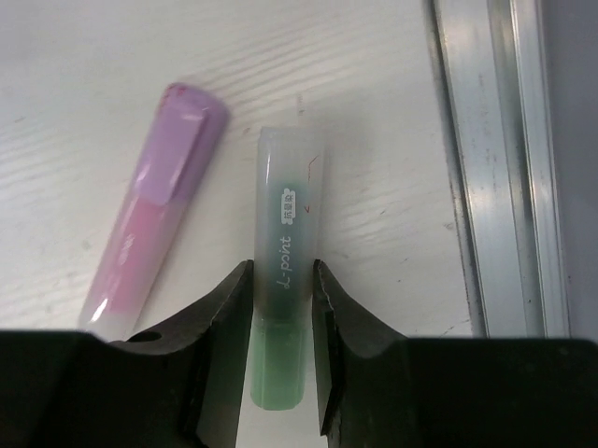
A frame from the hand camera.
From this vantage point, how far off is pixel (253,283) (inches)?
About 6 in.

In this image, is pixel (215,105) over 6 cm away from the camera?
Yes.

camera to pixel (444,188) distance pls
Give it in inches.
About 6 in.

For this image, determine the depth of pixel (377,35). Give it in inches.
About 5 in.

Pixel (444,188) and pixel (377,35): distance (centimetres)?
About 7 cm.

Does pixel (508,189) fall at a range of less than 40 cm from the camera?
Yes.

